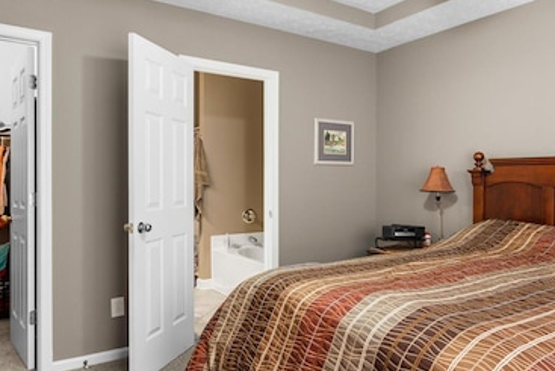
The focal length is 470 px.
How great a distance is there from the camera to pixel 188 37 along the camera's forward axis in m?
3.36

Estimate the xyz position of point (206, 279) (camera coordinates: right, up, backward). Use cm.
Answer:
(-74, -100, -512)

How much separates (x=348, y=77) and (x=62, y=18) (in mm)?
2262

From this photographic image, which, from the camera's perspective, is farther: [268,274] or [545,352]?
[268,274]

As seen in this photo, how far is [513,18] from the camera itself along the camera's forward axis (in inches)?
121

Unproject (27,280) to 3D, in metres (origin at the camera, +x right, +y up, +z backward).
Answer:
(-1.49, -0.57, -3.01)

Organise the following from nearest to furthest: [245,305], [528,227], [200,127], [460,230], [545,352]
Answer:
[545,352], [245,305], [528,227], [460,230], [200,127]

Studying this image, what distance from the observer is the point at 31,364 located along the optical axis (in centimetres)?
301

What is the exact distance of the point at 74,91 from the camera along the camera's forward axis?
9.84 feet

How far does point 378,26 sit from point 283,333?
2730mm

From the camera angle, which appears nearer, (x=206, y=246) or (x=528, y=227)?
(x=528, y=227)

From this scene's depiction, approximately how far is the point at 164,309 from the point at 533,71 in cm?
287

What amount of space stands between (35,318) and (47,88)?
4.50 ft

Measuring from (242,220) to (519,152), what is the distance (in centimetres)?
318

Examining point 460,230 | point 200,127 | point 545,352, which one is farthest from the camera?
point 200,127

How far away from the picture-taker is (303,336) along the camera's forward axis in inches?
64.3

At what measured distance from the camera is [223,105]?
204 inches

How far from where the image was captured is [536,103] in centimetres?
296

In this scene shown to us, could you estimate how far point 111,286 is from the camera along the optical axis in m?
3.16

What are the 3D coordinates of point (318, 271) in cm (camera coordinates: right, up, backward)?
(19, -38, -207)

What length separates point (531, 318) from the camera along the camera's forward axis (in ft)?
4.46

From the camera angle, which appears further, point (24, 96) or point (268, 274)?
point (24, 96)

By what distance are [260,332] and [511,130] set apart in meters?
2.32
